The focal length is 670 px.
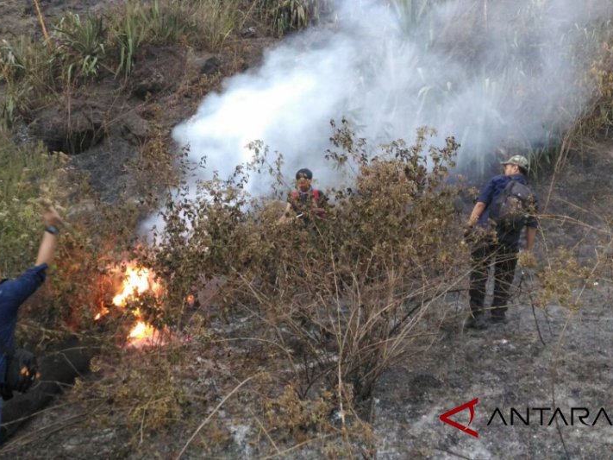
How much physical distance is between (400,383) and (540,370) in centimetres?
99

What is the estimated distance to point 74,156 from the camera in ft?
26.1

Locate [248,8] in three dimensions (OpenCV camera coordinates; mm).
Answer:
(-880, -3375, 10133)

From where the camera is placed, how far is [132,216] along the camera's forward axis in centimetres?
494

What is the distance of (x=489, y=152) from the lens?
7.80 metres

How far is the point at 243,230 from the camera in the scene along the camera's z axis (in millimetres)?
4524

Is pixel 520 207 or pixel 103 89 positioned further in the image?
pixel 103 89

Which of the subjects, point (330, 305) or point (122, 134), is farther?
point (122, 134)

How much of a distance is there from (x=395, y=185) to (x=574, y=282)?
1736 millimetres

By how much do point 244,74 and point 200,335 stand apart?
564cm

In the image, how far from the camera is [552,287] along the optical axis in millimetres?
3935

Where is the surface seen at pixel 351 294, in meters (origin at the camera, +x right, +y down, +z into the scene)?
(0.29, 0.42, 4.32)

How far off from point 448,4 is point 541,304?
6.60m

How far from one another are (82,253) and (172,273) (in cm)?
62

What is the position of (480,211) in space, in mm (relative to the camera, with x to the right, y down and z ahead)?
(1393, -145, 5319)

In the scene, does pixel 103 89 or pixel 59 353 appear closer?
pixel 59 353

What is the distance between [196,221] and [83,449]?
160 centimetres

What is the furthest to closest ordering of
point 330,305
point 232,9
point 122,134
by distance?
1. point 232,9
2. point 122,134
3. point 330,305

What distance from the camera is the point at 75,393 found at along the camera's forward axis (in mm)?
4114

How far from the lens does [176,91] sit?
8.74 m

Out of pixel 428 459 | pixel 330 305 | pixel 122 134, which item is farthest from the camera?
pixel 122 134

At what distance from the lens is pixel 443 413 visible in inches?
166

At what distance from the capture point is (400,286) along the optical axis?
14.7ft
